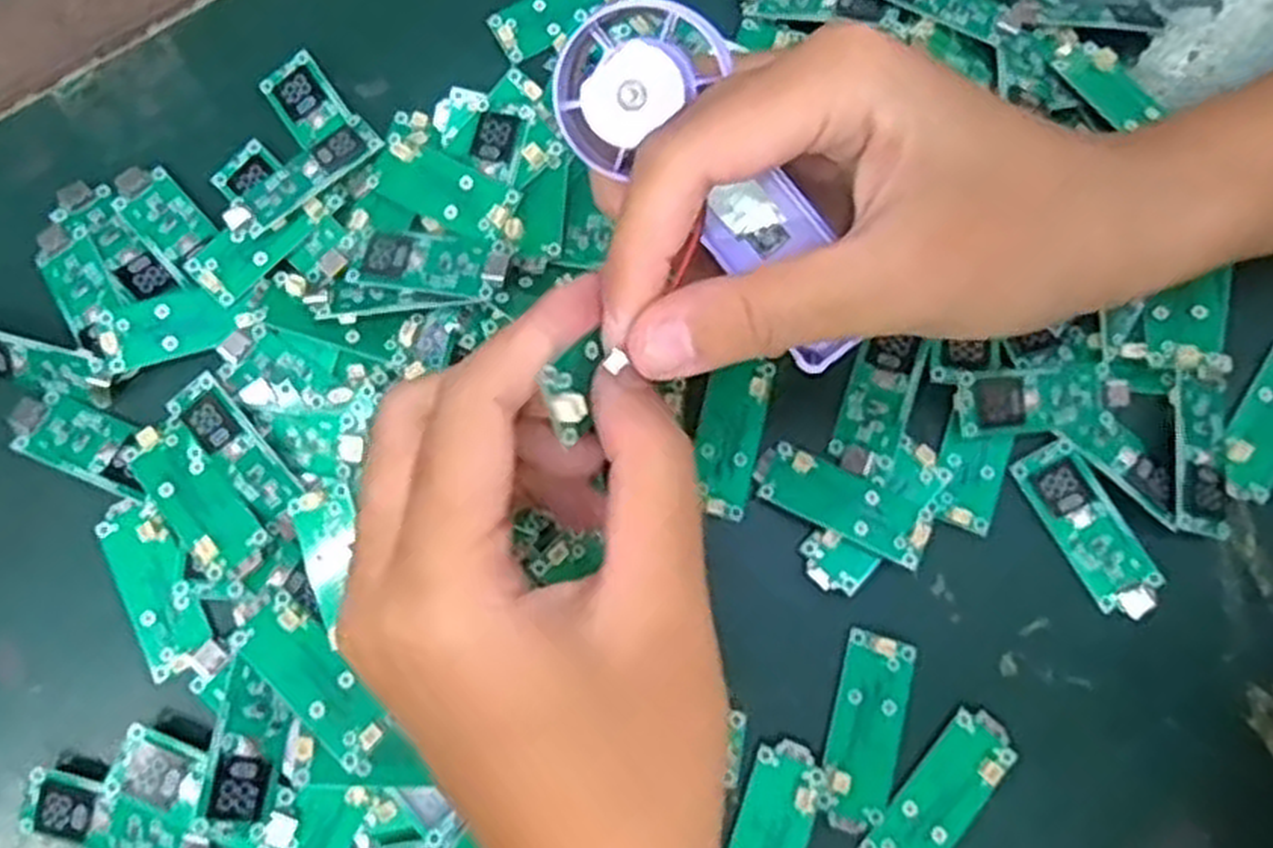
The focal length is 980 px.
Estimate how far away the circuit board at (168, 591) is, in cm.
27.6
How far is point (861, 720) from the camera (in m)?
0.27
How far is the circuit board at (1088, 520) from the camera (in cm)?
28.6
